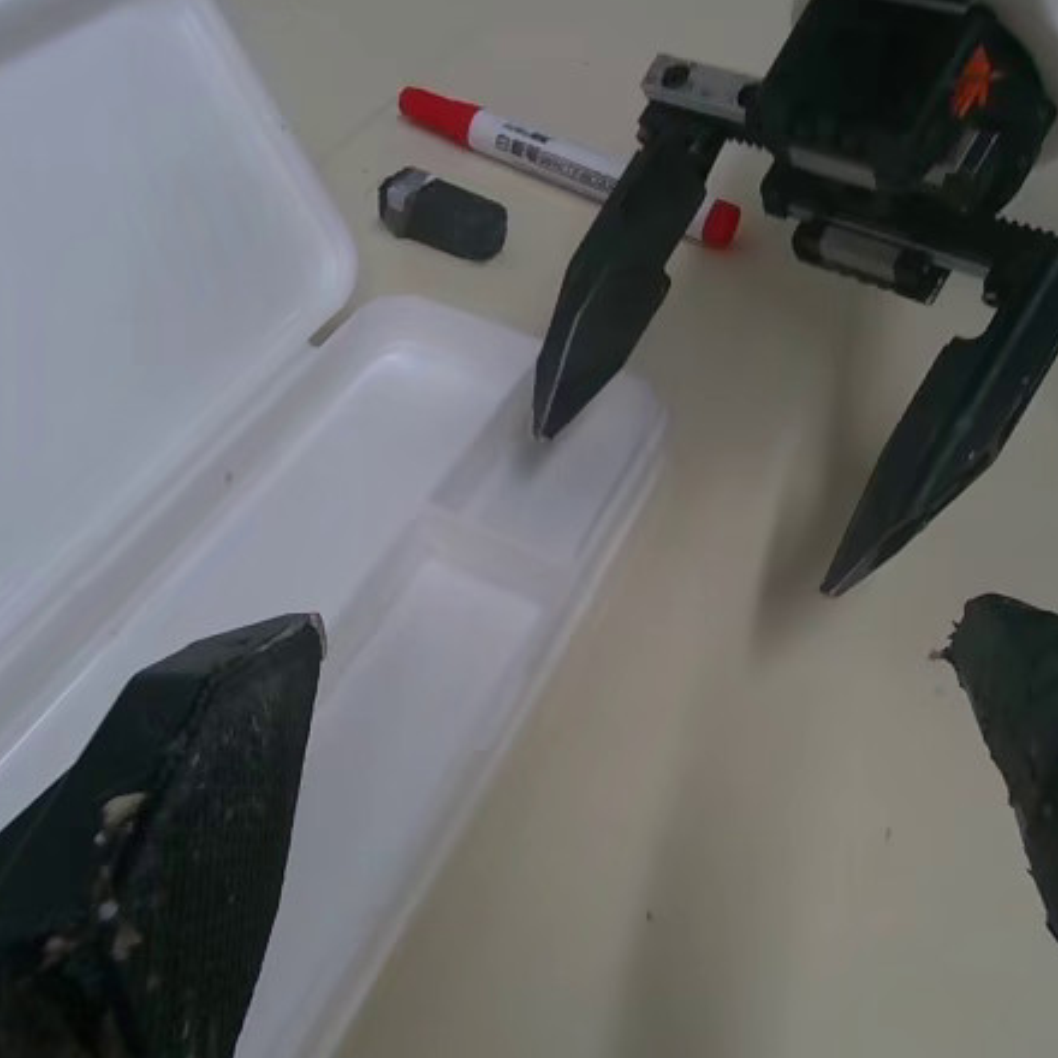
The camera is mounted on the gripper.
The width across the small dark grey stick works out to 1.9 centimeters.
